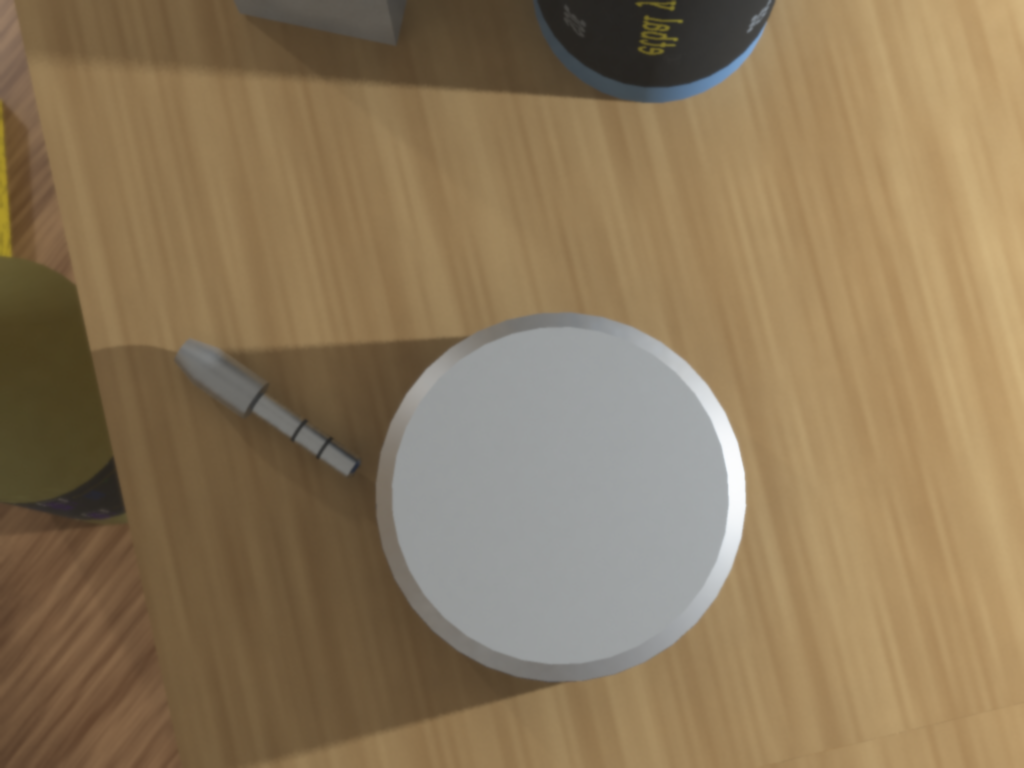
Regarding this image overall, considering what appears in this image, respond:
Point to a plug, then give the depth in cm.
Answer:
(260, 403), 49.4 cm

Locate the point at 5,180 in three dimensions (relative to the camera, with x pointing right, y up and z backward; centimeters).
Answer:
(-20.6, 8.3, -83.1)

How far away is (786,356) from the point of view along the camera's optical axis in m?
0.503

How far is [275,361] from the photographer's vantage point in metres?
0.504

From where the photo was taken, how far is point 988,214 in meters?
0.507

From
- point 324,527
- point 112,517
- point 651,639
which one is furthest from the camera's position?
point 112,517

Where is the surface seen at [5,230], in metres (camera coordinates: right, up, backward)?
(-0.204, 0.062, -0.823)

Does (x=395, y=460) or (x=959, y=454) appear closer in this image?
(x=395, y=460)

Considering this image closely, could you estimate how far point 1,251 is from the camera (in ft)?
2.668

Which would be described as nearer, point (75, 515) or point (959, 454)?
point (959, 454)

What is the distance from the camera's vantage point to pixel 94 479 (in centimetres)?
67.5

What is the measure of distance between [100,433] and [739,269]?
23.2 centimetres

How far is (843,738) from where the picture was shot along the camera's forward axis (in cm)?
49.3

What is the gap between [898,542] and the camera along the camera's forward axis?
498mm

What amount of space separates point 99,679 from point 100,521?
2.61 inches

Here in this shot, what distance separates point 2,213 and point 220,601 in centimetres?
37.1

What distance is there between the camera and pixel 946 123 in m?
0.510
